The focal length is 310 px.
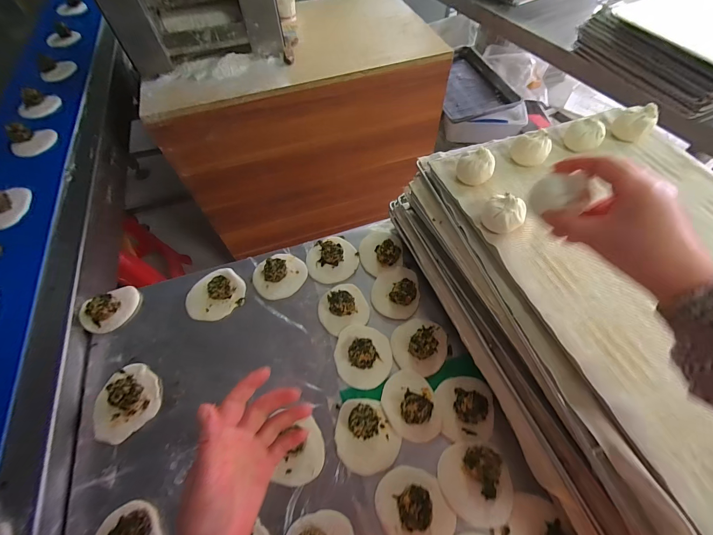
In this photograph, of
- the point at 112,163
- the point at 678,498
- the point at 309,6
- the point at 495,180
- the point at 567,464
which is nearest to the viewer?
the point at 678,498

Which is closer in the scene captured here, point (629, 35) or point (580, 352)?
point (580, 352)

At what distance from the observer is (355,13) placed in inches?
41.44

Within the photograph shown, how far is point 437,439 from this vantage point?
444mm

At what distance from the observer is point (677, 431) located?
0.300 metres

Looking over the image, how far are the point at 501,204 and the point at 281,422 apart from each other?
0.367m

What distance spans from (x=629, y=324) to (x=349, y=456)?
1.250ft

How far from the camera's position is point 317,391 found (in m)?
0.471

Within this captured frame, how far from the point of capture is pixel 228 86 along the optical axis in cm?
84.7

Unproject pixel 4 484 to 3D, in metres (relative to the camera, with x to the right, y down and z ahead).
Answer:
(-0.446, 0.275, 0.396)

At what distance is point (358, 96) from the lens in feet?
3.148

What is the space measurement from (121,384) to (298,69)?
2.767 ft

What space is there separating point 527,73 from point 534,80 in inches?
2.27

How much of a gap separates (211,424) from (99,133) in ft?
2.915

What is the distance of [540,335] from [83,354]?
2.250ft

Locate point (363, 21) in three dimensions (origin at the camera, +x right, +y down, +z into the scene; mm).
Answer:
(24, -804, 1021)

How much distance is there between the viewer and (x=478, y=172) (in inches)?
17.83

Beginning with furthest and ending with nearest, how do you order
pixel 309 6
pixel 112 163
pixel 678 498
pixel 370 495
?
pixel 309 6, pixel 112 163, pixel 370 495, pixel 678 498

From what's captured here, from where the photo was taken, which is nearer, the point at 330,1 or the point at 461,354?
the point at 461,354

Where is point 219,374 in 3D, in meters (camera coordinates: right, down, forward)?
(-0.217, 0.168, 0.494)

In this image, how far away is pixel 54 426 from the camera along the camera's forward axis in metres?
0.440

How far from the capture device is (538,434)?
1.247 feet

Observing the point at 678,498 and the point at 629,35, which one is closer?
the point at 678,498
